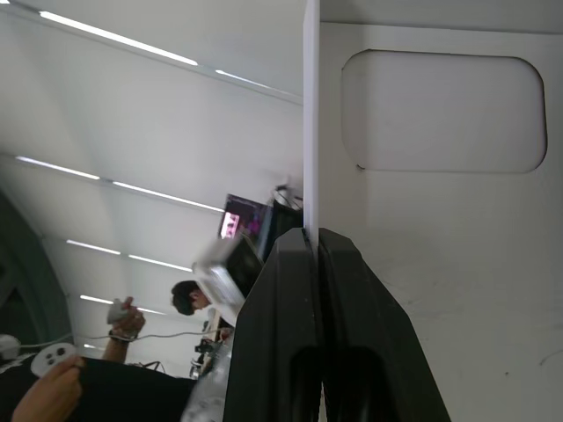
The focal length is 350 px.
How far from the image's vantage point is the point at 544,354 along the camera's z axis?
0.120 meters

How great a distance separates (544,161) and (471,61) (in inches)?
1.91

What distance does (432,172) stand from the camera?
0.416 ft

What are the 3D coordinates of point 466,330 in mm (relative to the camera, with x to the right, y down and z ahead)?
(67, 42, 121)

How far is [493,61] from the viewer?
0.138 metres

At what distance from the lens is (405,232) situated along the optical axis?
0.398ft

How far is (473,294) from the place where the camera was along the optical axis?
0.397 feet

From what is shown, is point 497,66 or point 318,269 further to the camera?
point 497,66

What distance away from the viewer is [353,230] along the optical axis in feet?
0.401

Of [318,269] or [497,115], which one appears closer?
[318,269]

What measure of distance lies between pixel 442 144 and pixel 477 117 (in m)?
0.023

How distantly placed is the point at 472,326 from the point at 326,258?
0.259 ft

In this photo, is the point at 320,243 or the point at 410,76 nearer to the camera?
the point at 320,243

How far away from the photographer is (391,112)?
13.1 cm

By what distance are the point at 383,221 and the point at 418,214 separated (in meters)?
0.013

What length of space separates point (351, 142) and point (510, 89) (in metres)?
0.072

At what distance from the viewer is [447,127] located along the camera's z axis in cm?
13.2

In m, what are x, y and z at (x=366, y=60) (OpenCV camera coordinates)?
(0.036, -0.061, 0.140)

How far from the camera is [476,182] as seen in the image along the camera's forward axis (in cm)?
12.9

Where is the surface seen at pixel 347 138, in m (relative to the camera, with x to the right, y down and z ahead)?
(0.026, -0.026, 0.127)

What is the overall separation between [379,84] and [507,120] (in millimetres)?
54
